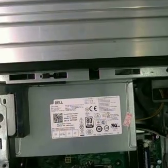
### What's the distance to the green motherboard @ [59, 166] from the camera position? Round it. Answer in a sentence.
The z-distance from the camera to the green motherboard @ [59, 166] is 0.35 m.

### Which is at a greater distance from the camera, the surface at [76, 43] or the surface at [94, 86]? Answer in a sentence.
Of the surface at [76, 43] and the surface at [94, 86], the one farther from the camera is the surface at [76, 43].

### Let me know the depth of the surface at [135, 0]. Round it. Answer in a sentence.
The camera is separated from the surface at [135, 0] by 0.41 m.

### Relative to the camera, is the surface at [12, 15] farther off than the surface at [160, 92]? (Y/N)
Y

### Less than 0.17 m from the camera: is that where the surface at [164, 68] is? (Y/N)
N

### How far away does the surface at [98, 107] sit from the point where this was shot? Round it. Answer in a sentence.
The estimated depth of the surface at [98, 107] from the camera is 0.23 m.

### In the actual world, the surface at [98, 107] is how far from the surface at [135, 0]? Round it. Answer in a sentence.
The surface at [98, 107] and the surface at [135, 0] are 0.27 m apart.

